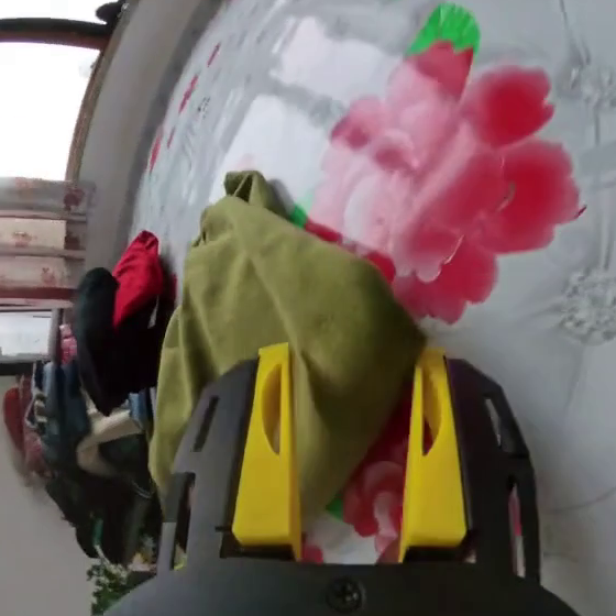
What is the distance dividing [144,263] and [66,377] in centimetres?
51.0

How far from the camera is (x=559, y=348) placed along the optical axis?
115 mm

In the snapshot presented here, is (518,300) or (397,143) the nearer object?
(518,300)

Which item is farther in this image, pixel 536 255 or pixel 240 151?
pixel 240 151

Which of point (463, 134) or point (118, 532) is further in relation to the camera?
point (118, 532)

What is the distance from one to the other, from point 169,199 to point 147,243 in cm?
17.0

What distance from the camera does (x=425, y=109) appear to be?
187mm

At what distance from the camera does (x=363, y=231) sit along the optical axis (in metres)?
0.224

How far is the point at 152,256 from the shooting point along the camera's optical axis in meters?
0.659

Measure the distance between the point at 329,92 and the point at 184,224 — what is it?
0.462 meters

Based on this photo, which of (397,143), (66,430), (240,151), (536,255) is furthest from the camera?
(66,430)

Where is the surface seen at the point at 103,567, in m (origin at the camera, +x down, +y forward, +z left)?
(1.376, 1.103, 1.200)

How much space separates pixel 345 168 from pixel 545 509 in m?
0.274

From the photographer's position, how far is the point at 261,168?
371 mm

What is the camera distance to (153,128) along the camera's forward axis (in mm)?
1380

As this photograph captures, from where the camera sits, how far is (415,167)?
0.192m

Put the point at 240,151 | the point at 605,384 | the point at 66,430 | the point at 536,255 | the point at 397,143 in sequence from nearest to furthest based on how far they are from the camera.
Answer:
1. the point at 605,384
2. the point at 536,255
3. the point at 397,143
4. the point at 240,151
5. the point at 66,430

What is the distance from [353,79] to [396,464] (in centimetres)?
32.6

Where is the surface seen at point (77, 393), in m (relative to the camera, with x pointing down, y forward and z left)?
(0.232, 0.772, 0.713)

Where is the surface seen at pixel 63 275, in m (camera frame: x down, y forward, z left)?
(-0.271, 1.698, 1.626)

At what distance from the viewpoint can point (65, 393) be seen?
745 millimetres

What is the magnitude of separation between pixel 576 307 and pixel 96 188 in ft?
6.843

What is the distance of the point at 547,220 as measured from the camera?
12.4cm
